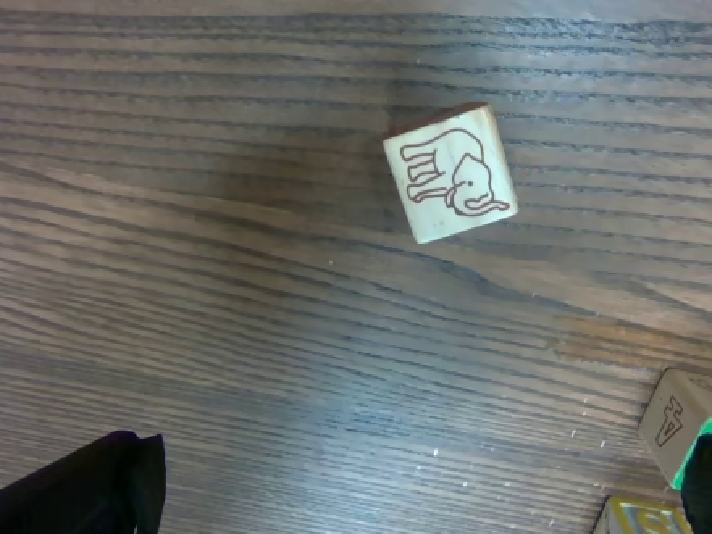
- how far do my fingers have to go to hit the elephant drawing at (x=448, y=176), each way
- 12 mm to the right, 35 mm up and 66 mm forward
